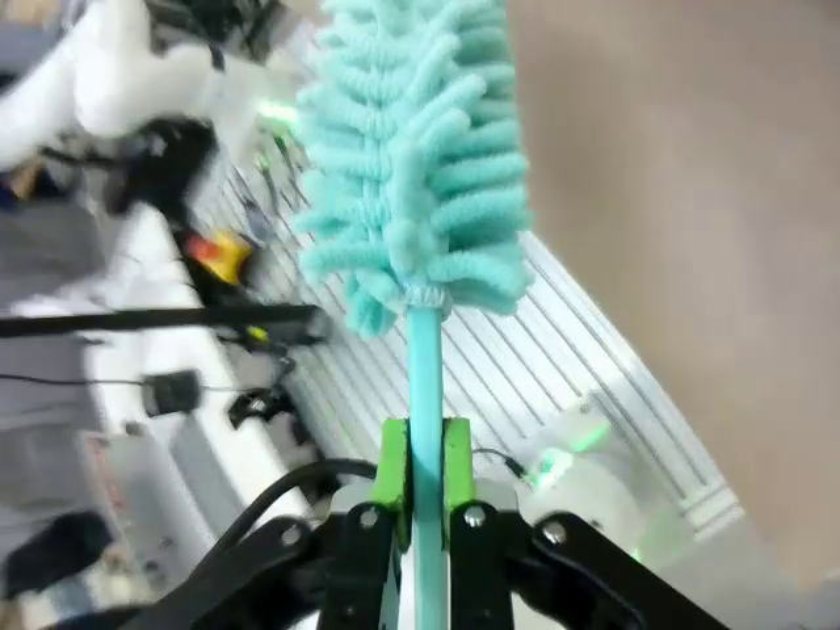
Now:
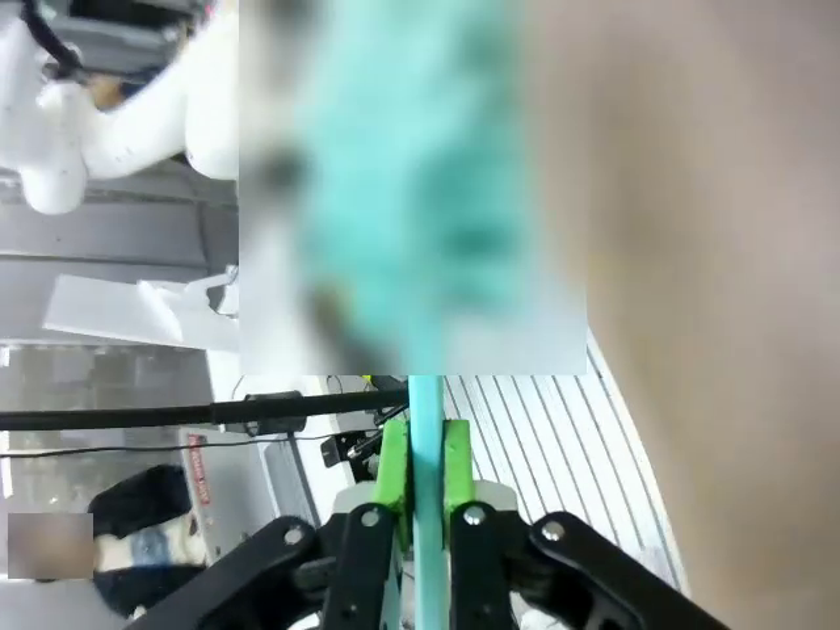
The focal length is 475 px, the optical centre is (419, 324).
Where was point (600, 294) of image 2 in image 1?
hidden
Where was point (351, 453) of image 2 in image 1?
[257, 405]
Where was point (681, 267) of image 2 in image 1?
[533, 92]
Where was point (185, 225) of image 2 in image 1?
[52, 285]
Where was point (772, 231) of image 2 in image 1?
[601, 45]
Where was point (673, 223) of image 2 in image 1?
[519, 64]
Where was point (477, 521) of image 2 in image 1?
on the gripper
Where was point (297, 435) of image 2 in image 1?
[197, 407]
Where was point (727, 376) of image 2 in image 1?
[598, 160]
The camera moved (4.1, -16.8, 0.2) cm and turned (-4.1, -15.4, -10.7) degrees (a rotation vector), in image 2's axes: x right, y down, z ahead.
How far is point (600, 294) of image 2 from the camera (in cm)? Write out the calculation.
Same point in image 1: hidden, so can't triangulate
Estimated depth ≈ 39.8 cm
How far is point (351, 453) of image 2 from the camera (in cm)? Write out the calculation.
Same point in image 1: (257, 405)
Lens distortion: too large to triangulate
Estimated depth ≈ 75.2 cm
